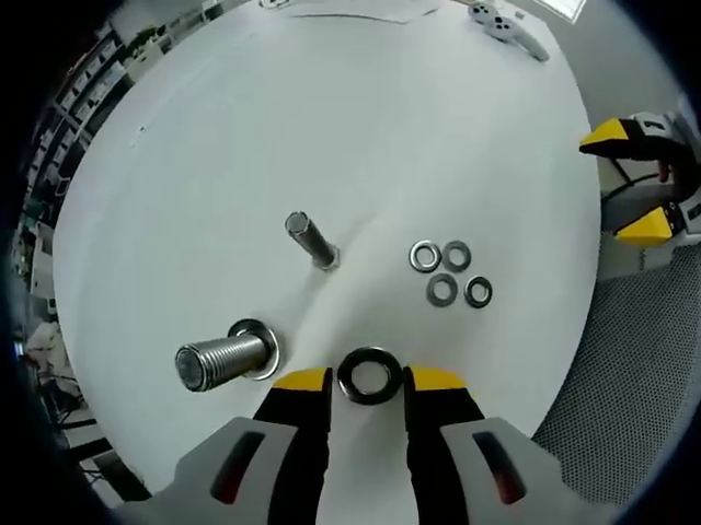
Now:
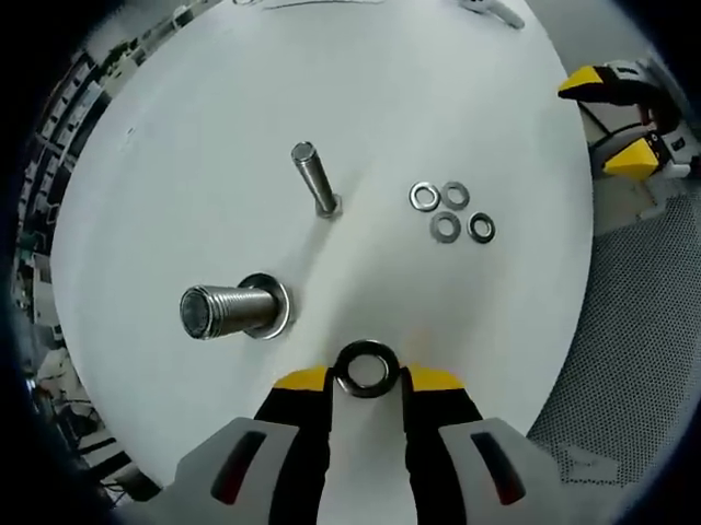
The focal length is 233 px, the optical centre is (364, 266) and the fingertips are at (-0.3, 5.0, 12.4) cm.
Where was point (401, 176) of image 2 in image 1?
[403, 231]
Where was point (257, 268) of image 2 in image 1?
[249, 312]
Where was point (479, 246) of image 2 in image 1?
[474, 310]
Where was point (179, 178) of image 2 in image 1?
[182, 197]
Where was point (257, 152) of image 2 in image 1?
[261, 187]
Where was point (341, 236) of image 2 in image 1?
[336, 284]
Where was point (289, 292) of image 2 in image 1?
[280, 339]
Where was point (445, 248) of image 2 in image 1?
[440, 310]
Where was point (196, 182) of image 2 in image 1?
[198, 206]
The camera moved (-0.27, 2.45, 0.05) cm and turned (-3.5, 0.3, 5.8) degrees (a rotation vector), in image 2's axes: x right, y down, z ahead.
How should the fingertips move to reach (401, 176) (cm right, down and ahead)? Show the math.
Same point in image 1: (403, 231)
Lens distortion: too large to triangulate
Depth by eye ≈ 13.6 cm
Right of the camera ≈ 2.3 cm
Down from the camera ≈ -5.6 cm
Offset = (right, down, depth) - fingertips = (2.3, -5.6, 13.6) - (-0.3, 5.0, 12.4) = (2.6, -10.6, 1.2) cm
If I closed now, would that point be between the fingertips? no
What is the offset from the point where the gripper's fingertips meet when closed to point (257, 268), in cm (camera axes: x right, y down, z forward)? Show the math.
Same point in image 1: (249, 312)
Lens distortion: too large to triangulate
Depth by eye ≈ 13.2 cm
Right of the camera ≈ -6.5 cm
Down from the camera ≈ 0.1 cm
Offset = (right, down, depth) - fingertips = (-6.5, 0.1, 13.2) - (-0.3, 5.0, 12.4) = (-6.2, -4.9, 0.8) cm
If I closed now, would that point be between the fingertips? no
